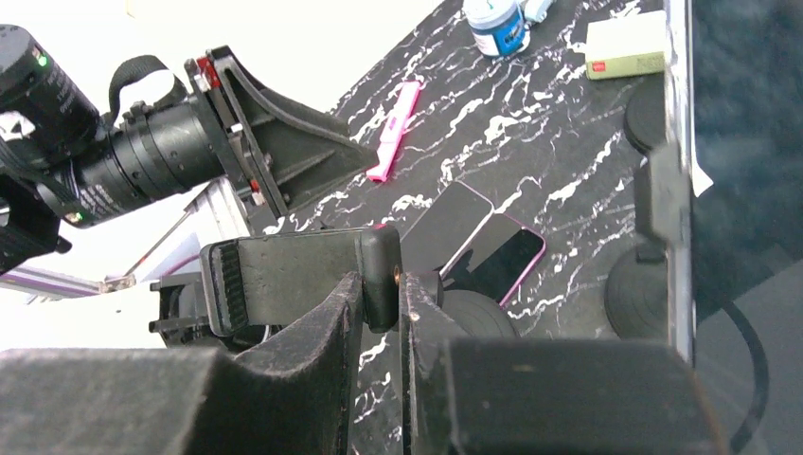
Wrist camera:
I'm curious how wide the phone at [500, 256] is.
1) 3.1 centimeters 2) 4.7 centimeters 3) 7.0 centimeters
3
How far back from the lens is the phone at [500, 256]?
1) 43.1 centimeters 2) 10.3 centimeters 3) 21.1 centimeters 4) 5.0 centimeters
1
